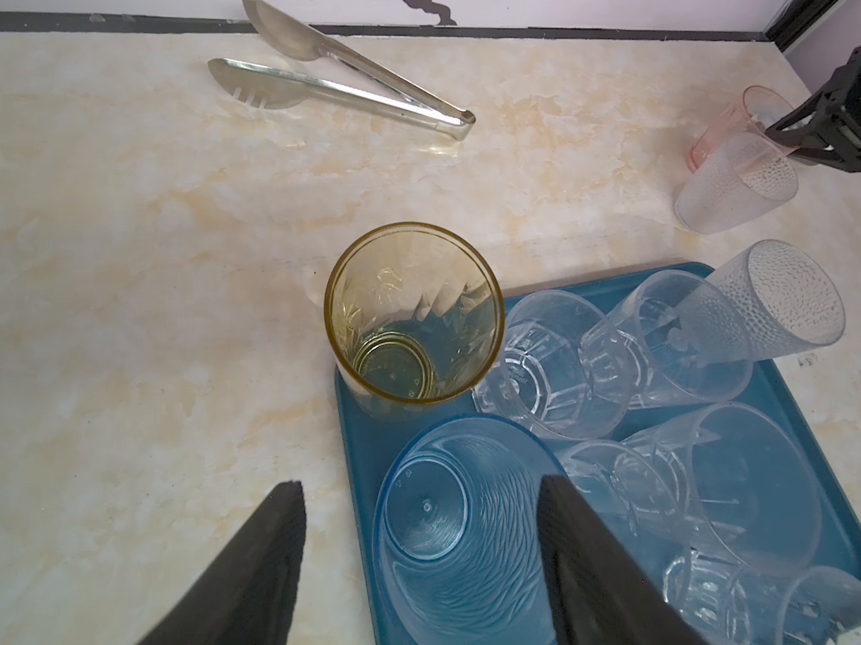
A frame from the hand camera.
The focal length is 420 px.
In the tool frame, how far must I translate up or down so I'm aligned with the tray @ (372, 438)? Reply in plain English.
Shift 14.1 centimetres down.
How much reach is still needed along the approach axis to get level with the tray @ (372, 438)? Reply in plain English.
14.7 centimetres.
